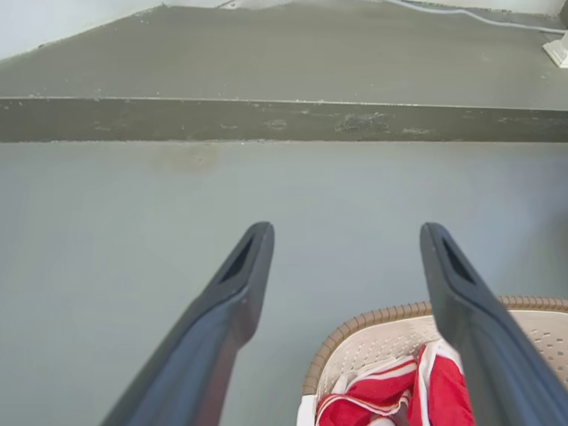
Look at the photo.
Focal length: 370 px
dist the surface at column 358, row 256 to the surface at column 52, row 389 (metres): 0.350
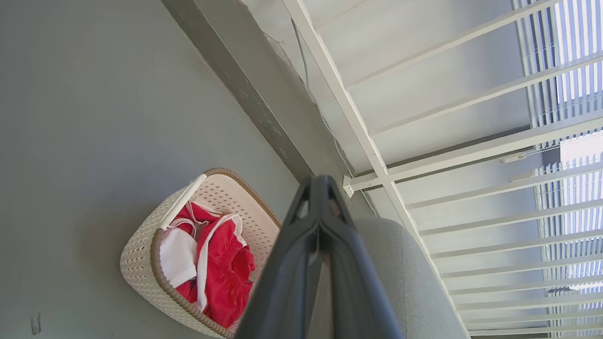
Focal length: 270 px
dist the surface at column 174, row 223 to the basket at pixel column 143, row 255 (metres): 0.126
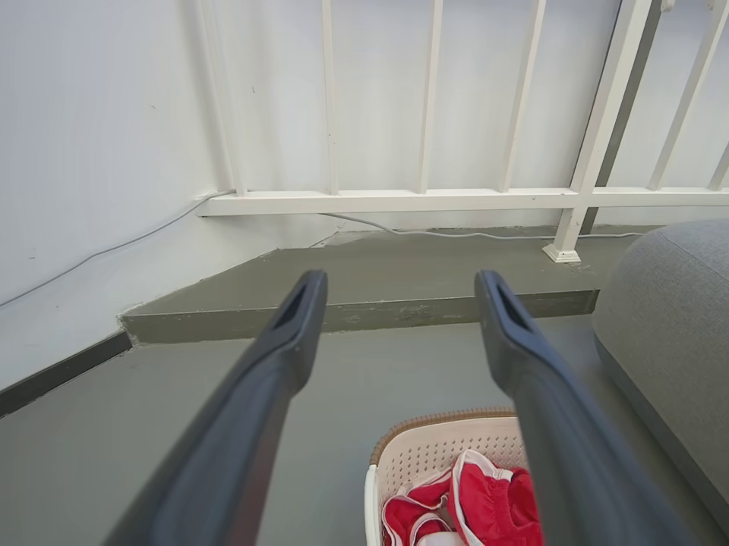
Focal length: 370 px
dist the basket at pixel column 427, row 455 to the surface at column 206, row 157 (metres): 0.664
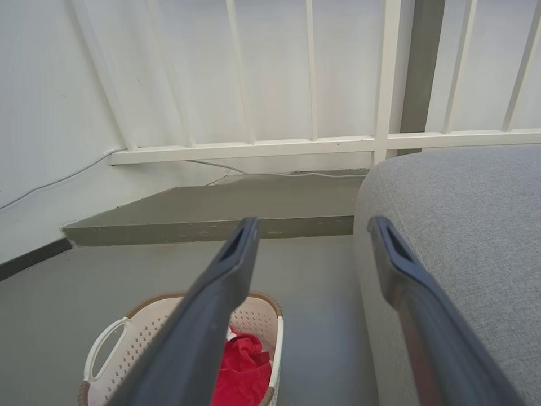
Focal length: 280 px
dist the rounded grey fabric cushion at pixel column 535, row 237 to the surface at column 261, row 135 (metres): 0.954
